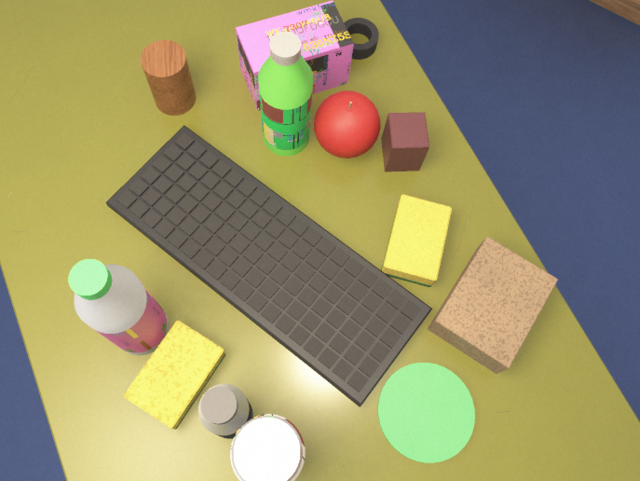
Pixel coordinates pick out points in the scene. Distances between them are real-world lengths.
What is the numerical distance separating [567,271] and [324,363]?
1079 mm

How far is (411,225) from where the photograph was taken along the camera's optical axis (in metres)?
0.664

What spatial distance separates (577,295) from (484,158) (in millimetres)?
420

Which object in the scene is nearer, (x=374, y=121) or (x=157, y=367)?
(x=157, y=367)

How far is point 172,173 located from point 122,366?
0.220 meters

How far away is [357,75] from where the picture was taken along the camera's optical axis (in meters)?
0.765

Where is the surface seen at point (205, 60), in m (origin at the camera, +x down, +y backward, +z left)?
(-0.228, -0.762, 0.145)

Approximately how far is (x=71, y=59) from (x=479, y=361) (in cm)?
60.8

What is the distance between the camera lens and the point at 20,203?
0.682 m

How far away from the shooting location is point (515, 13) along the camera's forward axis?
1.785m

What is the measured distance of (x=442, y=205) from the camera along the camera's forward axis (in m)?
0.674

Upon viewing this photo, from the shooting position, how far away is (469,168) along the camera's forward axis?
72.5cm

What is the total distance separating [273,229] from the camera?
66.7 cm

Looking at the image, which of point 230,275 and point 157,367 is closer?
point 157,367

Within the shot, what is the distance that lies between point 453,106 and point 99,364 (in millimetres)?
1295

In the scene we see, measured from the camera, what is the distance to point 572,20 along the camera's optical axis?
178.5 cm

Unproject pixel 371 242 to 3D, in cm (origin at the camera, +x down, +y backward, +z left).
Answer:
(0.3, -68.5, -5.8)

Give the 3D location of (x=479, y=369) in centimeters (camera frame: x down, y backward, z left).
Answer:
(13.7, -64.0, -16.9)

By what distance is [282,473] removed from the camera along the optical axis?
0.468 meters

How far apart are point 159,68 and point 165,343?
300 millimetres
